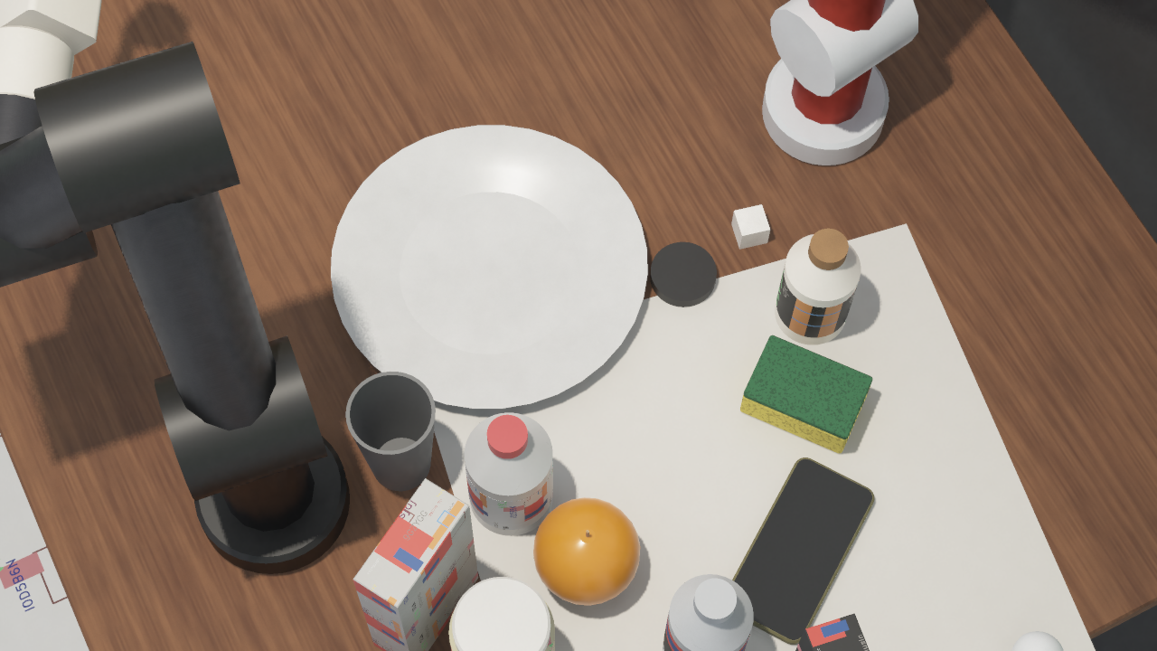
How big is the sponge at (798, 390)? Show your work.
Physical size ≈ 8.9 cm
Opposite edges: (754, 371), (857, 416)
Apparent size = √((857 − 754)² + (416 − 371)²) = 112 px
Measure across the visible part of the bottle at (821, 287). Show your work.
Physical size ≈ 5.8 cm
Opposite edges: (782, 276), (853, 296)
Apparent size = √((853 − 782)² + (296 − 276)²) = 74 px
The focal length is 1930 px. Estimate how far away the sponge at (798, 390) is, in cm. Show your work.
Distance = focal length × physical size / apparent size = 1930 × 8.9 / 112 = 153.4 cm
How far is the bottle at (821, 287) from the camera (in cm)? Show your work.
Distance = focal length × physical size / apparent size = 1930 × 5.8 / 74 = 151.3 cm
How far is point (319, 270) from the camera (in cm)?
162.1
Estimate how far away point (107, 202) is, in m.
1.136
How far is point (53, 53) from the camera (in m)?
1.286
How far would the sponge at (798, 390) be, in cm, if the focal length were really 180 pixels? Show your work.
Distance = focal length × physical size / apparent size = 180 × 8.9 / 112 = 14.3 cm
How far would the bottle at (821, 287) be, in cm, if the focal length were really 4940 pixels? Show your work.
Distance = focal length × physical size / apparent size = 4940 × 5.8 / 74 = 387.2 cm
